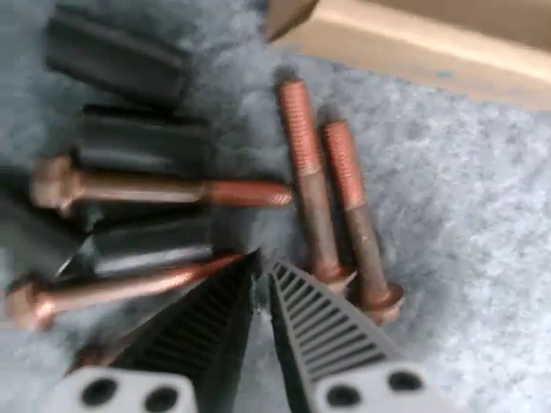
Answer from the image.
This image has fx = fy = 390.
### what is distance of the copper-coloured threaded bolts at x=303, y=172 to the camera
Maybe 12.8cm.

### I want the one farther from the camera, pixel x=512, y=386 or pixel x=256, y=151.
Pixel x=512, y=386 is farther.

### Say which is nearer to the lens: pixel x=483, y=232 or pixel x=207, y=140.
Pixel x=207, y=140 is closer to the camera.

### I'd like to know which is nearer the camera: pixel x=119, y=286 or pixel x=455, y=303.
That's pixel x=119, y=286.

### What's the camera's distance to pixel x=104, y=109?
Maybe 10.6cm.

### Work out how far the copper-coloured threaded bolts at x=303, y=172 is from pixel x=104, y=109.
Looks like 6.2cm.

